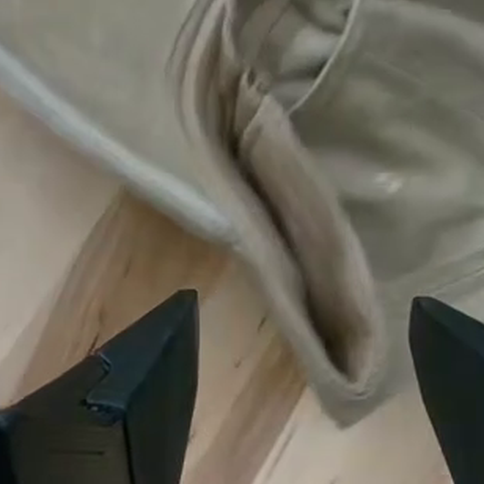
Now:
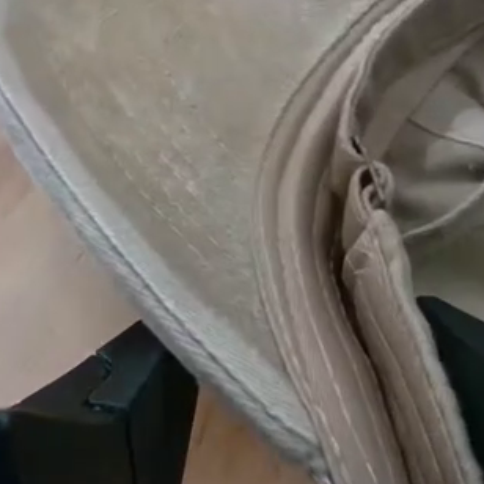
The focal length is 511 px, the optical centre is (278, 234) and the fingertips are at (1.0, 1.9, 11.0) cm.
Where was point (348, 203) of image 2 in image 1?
[239, 94]
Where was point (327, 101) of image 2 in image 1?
[208, 27]
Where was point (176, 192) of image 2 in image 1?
[113, 101]
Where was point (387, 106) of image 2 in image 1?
[249, 29]
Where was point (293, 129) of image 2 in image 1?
[183, 48]
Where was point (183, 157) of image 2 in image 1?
[111, 78]
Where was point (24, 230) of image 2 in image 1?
out of view
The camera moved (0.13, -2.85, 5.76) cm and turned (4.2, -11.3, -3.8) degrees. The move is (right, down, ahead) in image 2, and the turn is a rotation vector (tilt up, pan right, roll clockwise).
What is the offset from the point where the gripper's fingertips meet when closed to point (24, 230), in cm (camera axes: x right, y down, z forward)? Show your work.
Match in image 1: out of view, so can't triangulate
Estimated depth ~ 13.6 cm
Right of the camera = (x - centre x) * depth / focal length = (24 - 278) * 13.6 / 511 = -6.8 cm
Down from the camera = (y - centre y) * depth / focal length = (230 - 234) * 13.6 / 511 = -0.1 cm
Offset = (right, down, depth) - fingertips = (-6.8, -0.1, 13.6) - (1.0, 1.9, 11.0) = (-7.8, -2.0, 2.6) cm
Would closing now pinch that exact spot? no
